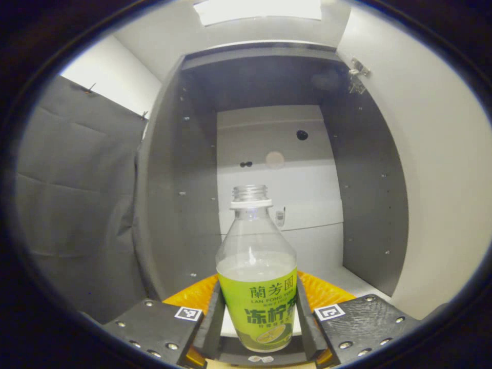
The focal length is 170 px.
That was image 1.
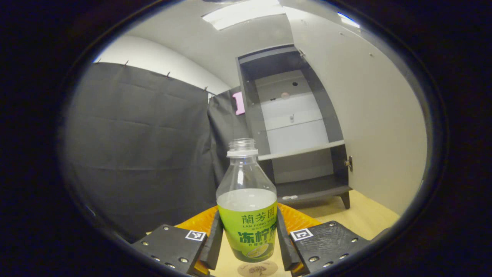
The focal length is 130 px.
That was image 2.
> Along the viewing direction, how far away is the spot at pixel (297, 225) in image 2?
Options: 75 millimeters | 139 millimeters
75 millimeters
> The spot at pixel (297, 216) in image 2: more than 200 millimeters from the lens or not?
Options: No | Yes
No
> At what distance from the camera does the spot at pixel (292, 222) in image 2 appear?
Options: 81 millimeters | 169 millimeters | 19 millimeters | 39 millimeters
81 millimeters
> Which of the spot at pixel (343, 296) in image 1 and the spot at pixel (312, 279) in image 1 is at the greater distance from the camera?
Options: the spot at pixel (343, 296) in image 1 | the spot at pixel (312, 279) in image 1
the spot at pixel (312, 279) in image 1
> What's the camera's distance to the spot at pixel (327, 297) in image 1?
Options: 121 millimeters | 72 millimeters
72 millimeters
